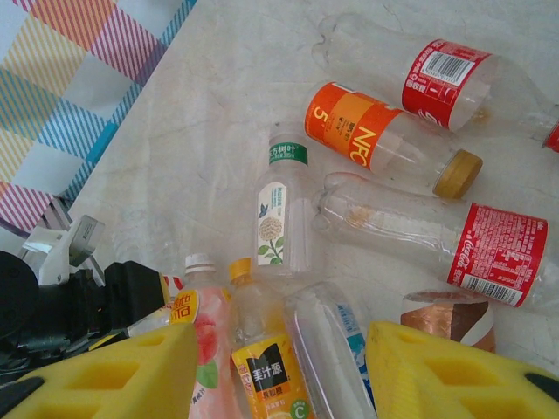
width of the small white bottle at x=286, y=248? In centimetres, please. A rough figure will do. 5 centimetres
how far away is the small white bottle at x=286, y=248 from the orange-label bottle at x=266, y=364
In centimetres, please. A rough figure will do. 10 centimetres
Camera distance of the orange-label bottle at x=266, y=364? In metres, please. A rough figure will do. 0.28 metres
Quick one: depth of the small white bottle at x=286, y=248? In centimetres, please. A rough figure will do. 30 centimetres
